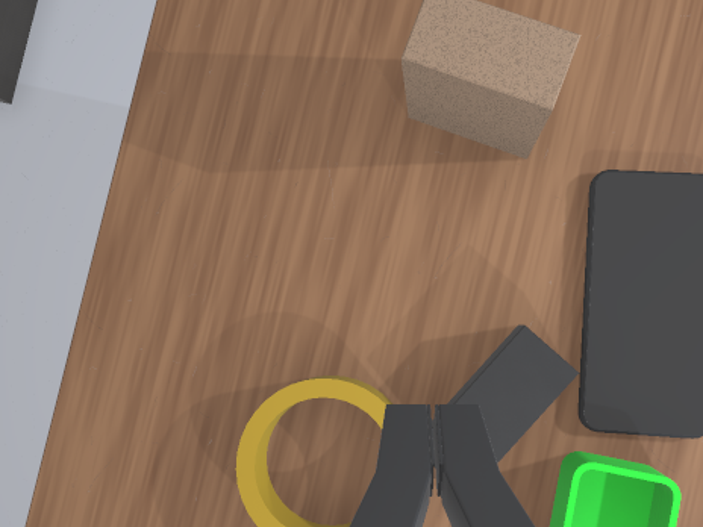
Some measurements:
Seen from the wrist camera, the block located at (515, 386) is offset from the fingertips by 5.6 centimeters right.
In the gripper's forward direction, the gap from the tips to the phone located at (650, 303) measures 17.9 centimeters.
With respect to the gripper tips, the lateral displacement of the roll of tape located at (258, 476) is 8.3 centimeters left.
Measured left/right from the fingertips, the phone located at (650, 303) sits 13.5 centimeters right.
